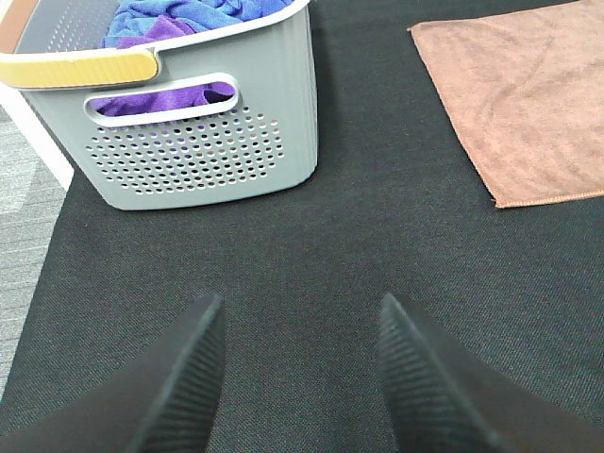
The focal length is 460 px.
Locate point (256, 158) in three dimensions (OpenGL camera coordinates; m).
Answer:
(-0.040, 0.044, -0.426)

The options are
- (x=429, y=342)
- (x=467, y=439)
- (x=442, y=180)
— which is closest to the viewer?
(x=467, y=439)

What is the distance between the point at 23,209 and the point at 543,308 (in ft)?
4.969

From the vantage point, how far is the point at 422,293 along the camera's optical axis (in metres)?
0.388

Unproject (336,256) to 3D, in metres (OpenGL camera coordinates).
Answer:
(0.033, -0.046, -0.421)

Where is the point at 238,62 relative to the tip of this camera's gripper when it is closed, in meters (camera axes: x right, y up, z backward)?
(-0.046, 0.138, -0.226)

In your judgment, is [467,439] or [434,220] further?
[434,220]

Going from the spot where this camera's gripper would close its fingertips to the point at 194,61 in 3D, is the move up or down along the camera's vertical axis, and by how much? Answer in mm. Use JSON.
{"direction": "up", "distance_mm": 136}

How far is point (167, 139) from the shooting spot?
0.397m

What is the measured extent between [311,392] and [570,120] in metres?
0.387

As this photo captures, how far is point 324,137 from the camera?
0.522 m

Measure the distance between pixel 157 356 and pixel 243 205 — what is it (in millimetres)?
388

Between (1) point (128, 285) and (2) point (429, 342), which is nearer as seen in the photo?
(2) point (429, 342)

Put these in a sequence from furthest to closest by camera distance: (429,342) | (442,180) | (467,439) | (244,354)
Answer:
(442,180) > (244,354) > (429,342) > (467,439)

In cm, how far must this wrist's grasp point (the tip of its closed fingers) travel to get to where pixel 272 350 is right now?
26.5

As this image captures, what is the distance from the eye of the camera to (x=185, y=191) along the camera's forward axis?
17.77 inches

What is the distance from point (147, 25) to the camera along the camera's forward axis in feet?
1.790

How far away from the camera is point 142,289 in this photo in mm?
421

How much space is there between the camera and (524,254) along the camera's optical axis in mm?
402

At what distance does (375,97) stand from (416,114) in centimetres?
5.6

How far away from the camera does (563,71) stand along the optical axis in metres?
0.542

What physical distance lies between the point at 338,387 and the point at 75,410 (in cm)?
30.4

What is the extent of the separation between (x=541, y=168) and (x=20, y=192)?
1.539 m

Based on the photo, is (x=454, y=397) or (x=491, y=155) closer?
(x=454, y=397)

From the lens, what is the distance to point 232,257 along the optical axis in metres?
0.433

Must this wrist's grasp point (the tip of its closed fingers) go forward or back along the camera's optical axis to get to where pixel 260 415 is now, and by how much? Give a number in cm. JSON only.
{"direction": "forward", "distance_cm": 22.1}

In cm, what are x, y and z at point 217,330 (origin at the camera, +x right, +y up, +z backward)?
(-2.0, -3.0, -11.2)
